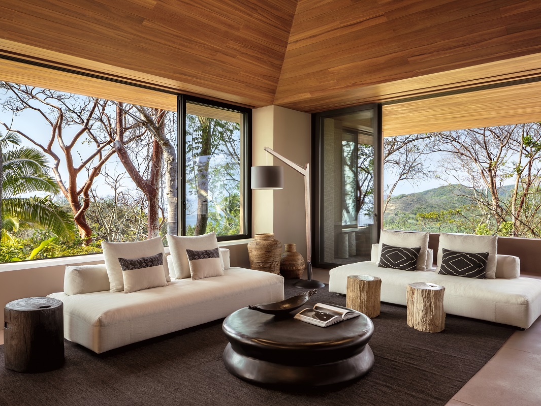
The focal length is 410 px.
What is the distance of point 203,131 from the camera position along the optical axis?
6.13 m

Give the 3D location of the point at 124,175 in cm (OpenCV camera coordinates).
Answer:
(-279, -53, 792)

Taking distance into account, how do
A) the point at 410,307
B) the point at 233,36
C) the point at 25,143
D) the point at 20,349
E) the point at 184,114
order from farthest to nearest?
the point at 25,143 → the point at 184,114 → the point at 233,36 → the point at 410,307 → the point at 20,349

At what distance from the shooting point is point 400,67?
491 cm

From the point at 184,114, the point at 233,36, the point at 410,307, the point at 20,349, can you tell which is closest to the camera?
the point at 20,349

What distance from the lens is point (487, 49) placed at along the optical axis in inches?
167

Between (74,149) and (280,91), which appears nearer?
(280,91)

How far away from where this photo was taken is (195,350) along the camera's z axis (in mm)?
3319

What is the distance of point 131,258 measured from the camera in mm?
3892

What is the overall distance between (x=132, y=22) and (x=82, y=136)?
4171mm

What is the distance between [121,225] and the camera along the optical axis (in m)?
7.86

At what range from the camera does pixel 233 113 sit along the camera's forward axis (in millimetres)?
6633

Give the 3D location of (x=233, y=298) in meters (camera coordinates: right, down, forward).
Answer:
(-0.37, 0.97, 4.18)

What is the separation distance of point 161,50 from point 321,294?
135 inches

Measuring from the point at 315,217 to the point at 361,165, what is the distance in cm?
122

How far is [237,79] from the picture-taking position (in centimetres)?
560

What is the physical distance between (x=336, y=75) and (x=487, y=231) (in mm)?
6027

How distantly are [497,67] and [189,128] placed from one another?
3949 mm

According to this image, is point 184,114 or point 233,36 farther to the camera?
point 184,114

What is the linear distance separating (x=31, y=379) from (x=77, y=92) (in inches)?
160

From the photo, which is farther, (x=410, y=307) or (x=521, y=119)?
(x=521, y=119)

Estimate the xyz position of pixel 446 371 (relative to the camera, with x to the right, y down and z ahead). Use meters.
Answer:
(1.23, 1.18, 2.87)

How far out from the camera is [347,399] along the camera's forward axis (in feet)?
8.14
